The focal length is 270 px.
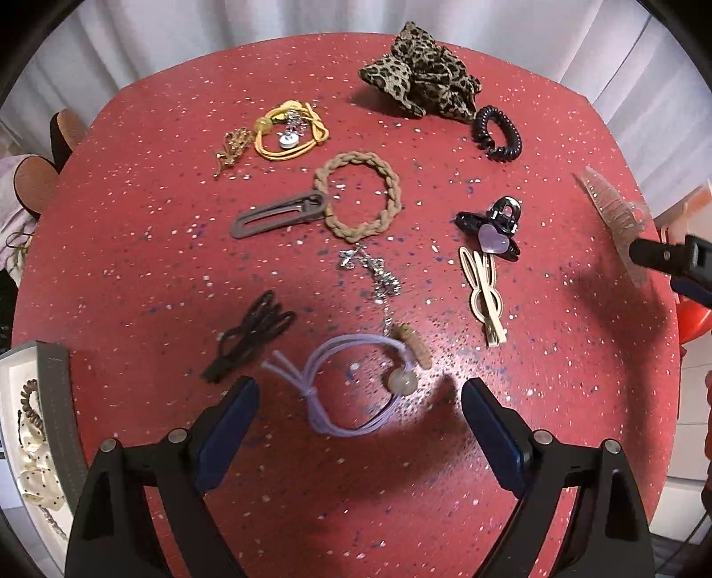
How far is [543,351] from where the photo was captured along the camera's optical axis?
0.133 metres

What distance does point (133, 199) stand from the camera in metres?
0.151

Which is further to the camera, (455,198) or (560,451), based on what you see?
(455,198)

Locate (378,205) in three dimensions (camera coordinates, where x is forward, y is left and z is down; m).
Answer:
(0.150, -0.011, -0.056)

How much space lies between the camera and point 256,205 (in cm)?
14.9

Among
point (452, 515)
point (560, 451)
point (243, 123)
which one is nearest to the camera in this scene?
point (560, 451)

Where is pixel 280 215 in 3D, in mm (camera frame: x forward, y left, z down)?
(146, 44, -50)

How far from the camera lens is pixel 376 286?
0.453 ft

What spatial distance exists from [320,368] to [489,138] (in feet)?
0.627

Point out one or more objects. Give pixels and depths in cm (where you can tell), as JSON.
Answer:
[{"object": "silver charm chain", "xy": [378, 276]}, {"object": "cream dotted scrunchie", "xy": [38, 480]}, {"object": "lilac heart", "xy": [492, 229], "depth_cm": 12.9}, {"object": "cream bunny-shaped clip", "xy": [485, 294], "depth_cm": 13.5}, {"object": "red speckled tabletop", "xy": [556, 378], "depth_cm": 12.9}, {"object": "pale round bead", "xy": [402, 382], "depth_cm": 11.9}]

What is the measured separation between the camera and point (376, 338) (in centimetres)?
12.4

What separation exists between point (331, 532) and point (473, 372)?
0.114m

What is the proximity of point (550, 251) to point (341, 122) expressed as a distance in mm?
169

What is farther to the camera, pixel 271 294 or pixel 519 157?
pixel 519 157

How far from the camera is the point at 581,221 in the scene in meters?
0.157

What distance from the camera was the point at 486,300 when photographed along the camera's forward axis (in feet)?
0.440

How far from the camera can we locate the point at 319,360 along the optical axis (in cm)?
12.4

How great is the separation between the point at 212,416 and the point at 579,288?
215 millimetres
